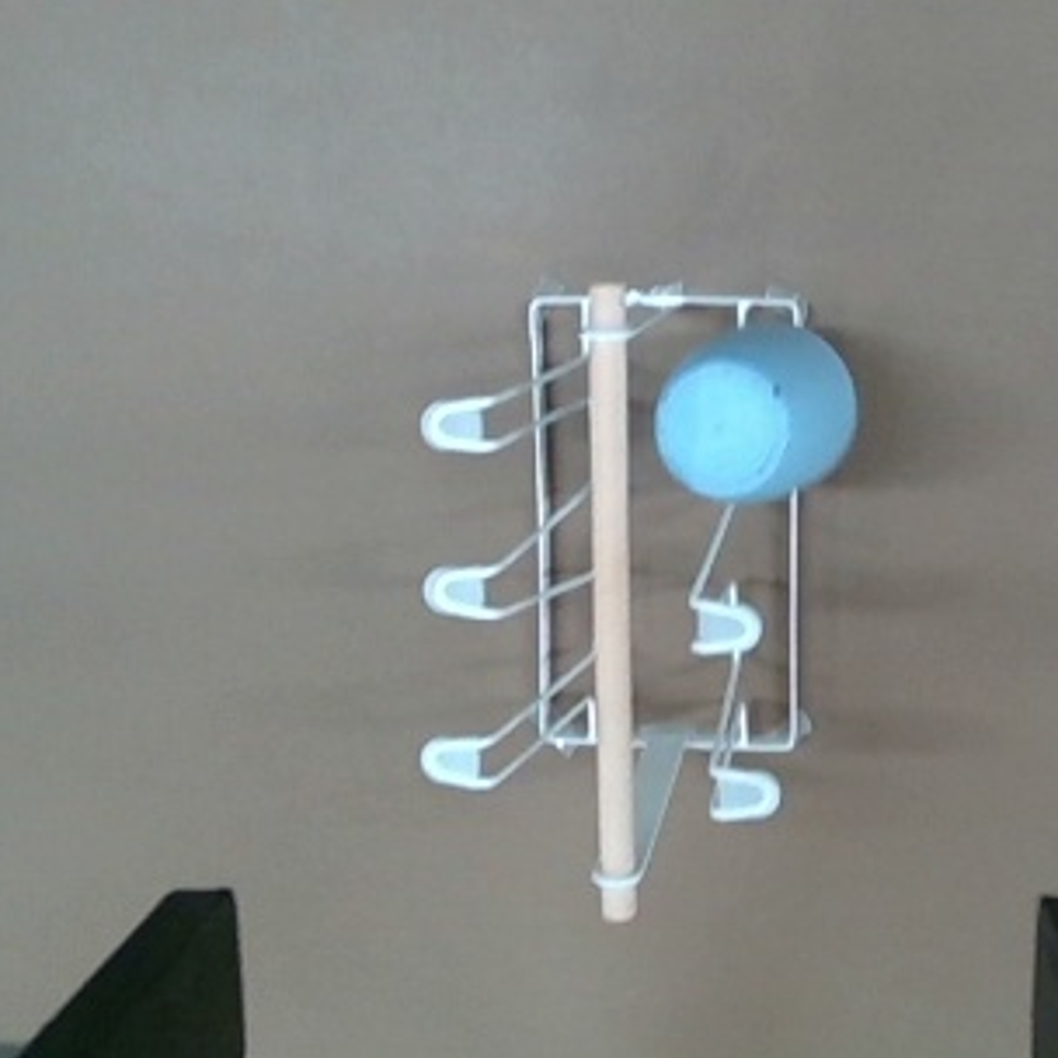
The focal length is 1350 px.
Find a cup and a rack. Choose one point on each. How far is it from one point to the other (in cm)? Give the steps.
Cup: at (756, 412), depth ≈ 51.1 cm
Rack: at (614, 589), depth ≈ 51.4 cm
Difference in the image plane ≈ 8.6 cm
Depth difference = 51.4 - 51.1 = 0.3 cm
Straight-line distance = sqrt(difference in the image plane^2 + depth difference^2) = sqrt(8.6^2 + 0.3^2) = 8.6 cm
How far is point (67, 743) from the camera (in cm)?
74.5
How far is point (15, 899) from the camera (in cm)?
76.5
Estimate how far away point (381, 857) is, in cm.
73.8
